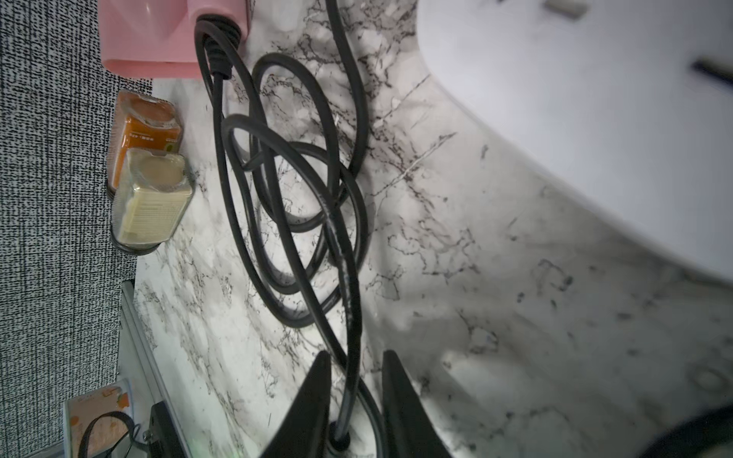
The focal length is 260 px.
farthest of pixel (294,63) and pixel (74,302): pixel (74,302)
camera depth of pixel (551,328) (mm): 73
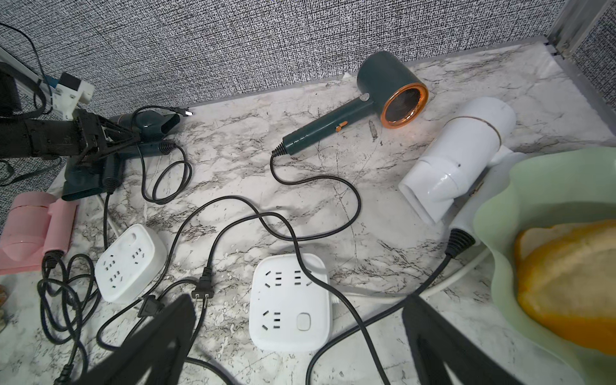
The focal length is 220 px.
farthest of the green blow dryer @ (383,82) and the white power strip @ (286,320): green blow dryer
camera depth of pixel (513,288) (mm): 209
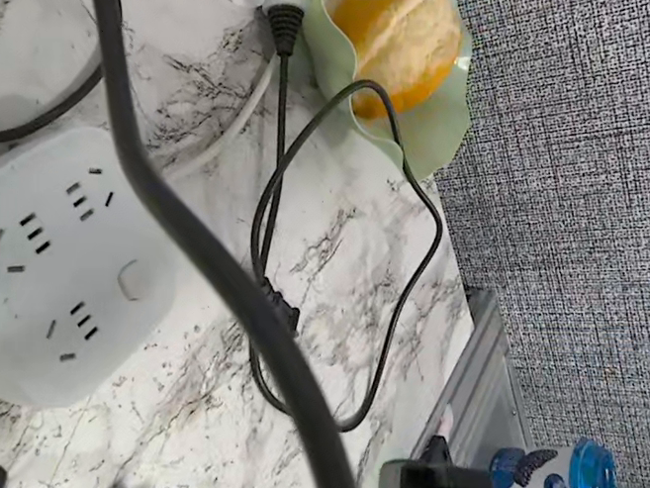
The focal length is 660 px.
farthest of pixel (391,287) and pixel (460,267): pixel (460,267)
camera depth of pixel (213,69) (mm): 401
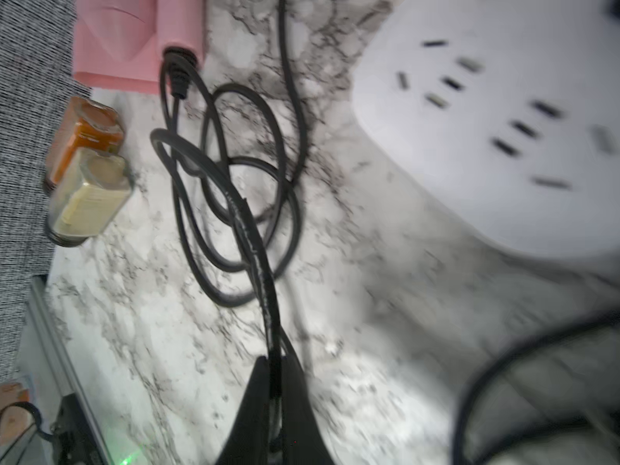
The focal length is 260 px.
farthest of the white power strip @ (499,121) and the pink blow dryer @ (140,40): pink blow dryer
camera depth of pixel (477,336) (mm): 112
